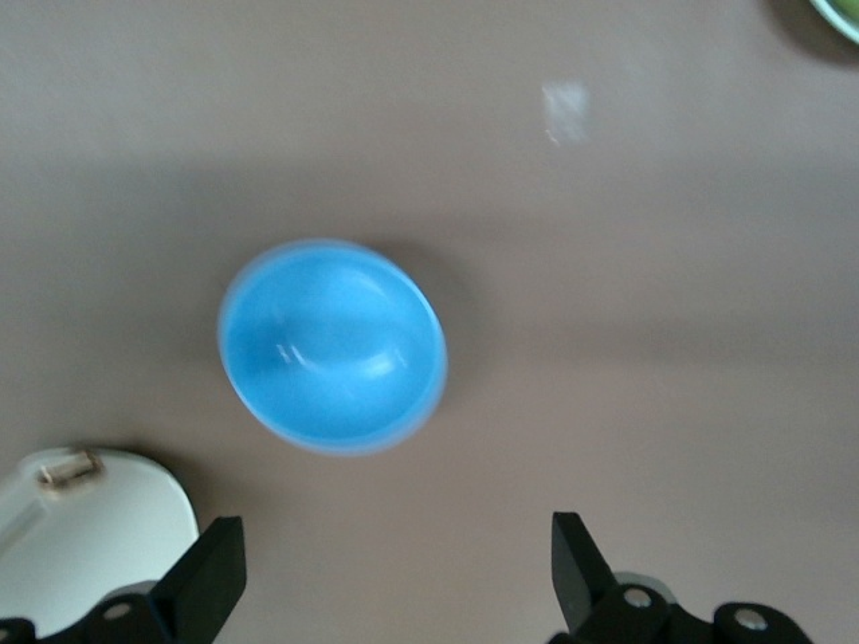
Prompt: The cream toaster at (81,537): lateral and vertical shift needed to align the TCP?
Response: left by 20.9cm and down by 8.1cm

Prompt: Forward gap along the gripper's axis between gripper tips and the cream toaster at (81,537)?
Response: about 14.9cm

